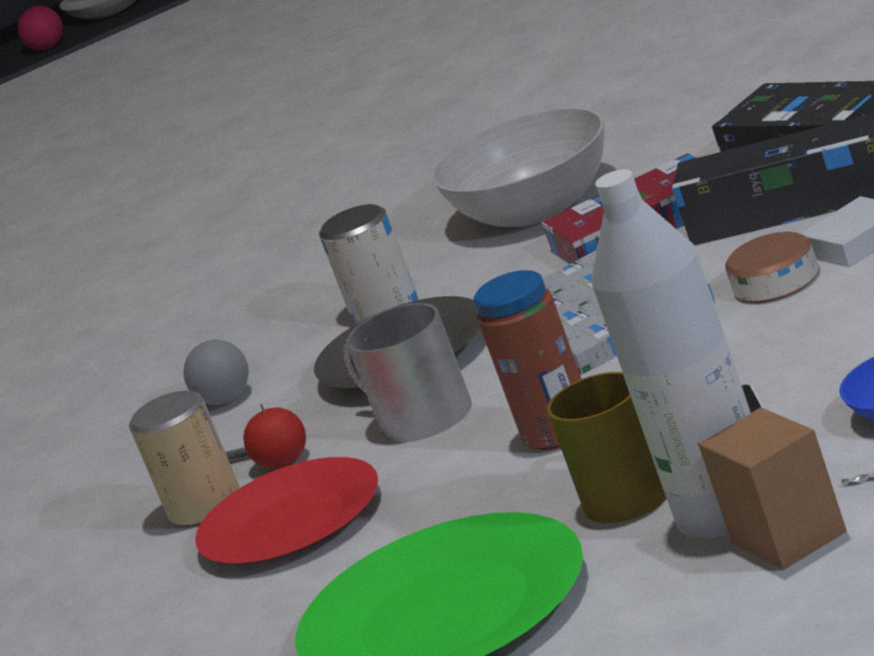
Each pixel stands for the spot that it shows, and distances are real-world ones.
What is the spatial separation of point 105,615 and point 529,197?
2.322 ft

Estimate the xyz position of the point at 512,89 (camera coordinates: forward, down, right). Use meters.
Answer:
(3.533, -0.290, 0.092)

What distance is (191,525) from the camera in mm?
2728

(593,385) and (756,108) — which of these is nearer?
(593,385)

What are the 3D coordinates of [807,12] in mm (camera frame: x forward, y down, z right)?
(3426, -373, 438)

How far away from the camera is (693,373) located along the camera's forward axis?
2316 mm

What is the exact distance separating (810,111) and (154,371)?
29.52 inches

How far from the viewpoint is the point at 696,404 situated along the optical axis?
2326 mm

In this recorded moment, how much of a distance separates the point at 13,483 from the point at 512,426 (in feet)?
1.896

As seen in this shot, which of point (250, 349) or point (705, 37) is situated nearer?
point (250, 349)

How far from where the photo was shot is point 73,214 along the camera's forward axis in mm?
3670

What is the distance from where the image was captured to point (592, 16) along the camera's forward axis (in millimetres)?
3678

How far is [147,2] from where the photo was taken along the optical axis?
14.535 ft

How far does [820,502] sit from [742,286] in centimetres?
48.7

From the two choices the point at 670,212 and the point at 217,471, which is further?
the point at 670,212

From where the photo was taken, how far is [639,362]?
2319 millimetres

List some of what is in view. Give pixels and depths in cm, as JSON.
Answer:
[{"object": "can", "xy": [771, 267], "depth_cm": 272.9}]

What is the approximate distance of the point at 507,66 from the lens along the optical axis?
3.618 meters
